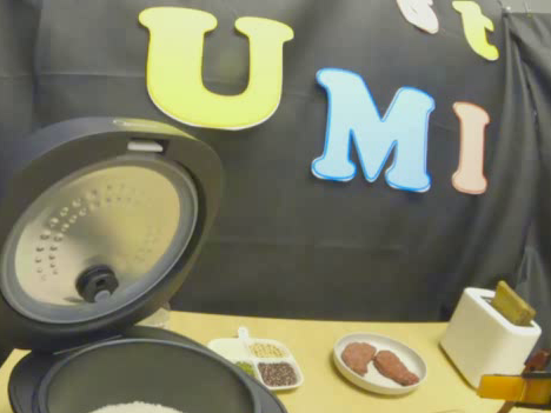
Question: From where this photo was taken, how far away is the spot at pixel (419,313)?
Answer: 1.153 meters from the camera.

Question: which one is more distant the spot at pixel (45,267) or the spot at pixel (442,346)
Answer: The farther one is the spot at pixel (442,346).

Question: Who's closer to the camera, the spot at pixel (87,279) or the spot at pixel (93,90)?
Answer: It's the spot at pixel (87,279).

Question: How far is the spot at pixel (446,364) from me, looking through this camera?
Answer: Looks like 0.788 meters.

